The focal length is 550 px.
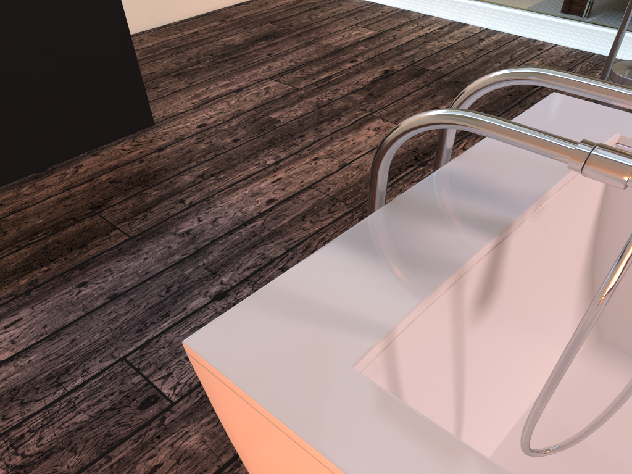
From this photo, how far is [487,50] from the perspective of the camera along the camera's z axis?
9.74 ft

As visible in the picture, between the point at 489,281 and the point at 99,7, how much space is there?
1.86 metres

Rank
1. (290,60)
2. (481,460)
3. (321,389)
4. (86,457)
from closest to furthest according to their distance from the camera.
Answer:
(481,460)
(321,389)
(86,457)
(290,60)

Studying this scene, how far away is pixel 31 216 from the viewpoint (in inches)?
72.9

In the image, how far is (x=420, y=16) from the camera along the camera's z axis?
345cm

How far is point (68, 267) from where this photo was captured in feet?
5.42

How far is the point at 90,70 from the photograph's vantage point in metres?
2.04

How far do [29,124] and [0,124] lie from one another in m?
0.10

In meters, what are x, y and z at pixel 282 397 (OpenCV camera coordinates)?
(-0.03, 0.12, 0.48)

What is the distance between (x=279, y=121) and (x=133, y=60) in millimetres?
627

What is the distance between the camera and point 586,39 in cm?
291

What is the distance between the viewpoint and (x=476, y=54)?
2932 millimetres

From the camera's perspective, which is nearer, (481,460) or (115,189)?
(481,460)

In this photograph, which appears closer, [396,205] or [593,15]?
[396,205]

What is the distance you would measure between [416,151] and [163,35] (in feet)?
6.34

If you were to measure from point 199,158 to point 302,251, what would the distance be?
27.9 inches

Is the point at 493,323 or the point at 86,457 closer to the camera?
the point at 493,323

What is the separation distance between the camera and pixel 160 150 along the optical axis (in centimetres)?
219

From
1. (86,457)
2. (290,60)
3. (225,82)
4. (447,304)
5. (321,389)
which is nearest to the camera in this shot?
(321,389)

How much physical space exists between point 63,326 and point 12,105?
0.91 metres

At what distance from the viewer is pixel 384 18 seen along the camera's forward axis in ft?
11.2

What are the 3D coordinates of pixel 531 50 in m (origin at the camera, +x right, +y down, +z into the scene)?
(1.17, -1.13, 2.97)

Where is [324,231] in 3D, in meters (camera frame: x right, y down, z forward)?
(0.03, -0.09, 1.76)
